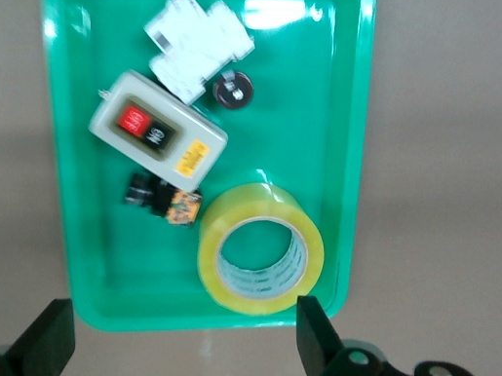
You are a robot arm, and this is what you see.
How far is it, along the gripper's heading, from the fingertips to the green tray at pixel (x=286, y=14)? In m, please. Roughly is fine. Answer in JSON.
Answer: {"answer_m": 0.17}
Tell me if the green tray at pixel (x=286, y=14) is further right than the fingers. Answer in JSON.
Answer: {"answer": true}
